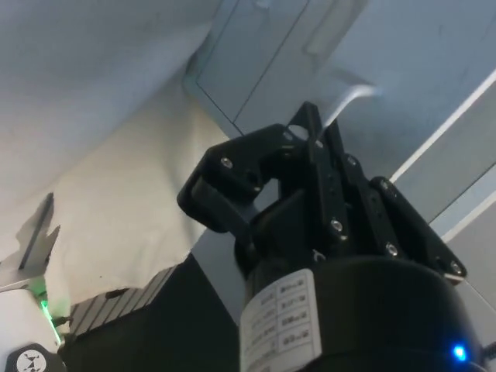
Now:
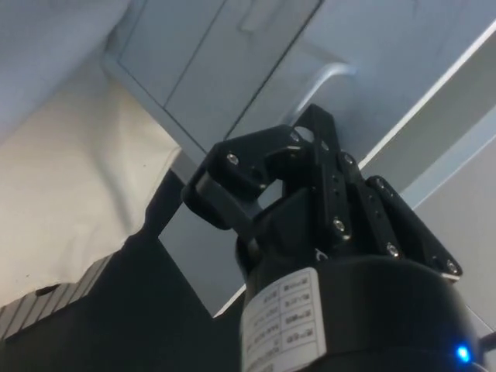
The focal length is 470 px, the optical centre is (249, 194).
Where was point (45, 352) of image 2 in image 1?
[109, 353]
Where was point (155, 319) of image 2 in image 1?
[211, 333]
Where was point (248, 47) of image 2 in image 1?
[311, 68]
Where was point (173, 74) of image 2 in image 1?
[243, 93]
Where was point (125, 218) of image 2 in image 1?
[190, 229]
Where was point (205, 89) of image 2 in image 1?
[271, 105]
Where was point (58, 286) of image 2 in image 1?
[126, 290]
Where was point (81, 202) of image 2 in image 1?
[153, 211]
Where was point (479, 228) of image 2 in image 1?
out of view
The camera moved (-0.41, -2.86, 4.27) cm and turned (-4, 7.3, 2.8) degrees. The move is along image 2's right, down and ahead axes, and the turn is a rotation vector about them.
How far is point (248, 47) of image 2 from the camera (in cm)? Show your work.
In image 1: (311, 68)
Lens distortion: small
With the camera's turn undone = (311, 68) rotated by (4, -7.3, -2.8) degrees = (244, 32)
Shift in y = 32 - 47 = -15 px
Pixels from centre = 32 - 194 = -162 px
Depth = (focal length · move down - pixels from centre · move ahead) / shift = (470 · (-2.86) - (-162) · 4.27) / (-15) = (-1344.2 - (-691.74)) / (-15) = -652.46 / (-15) = 43.5 cm
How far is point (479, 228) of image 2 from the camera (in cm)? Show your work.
In image 1: out of view, so can't triangulate
Depth ≈ 118.2 cm
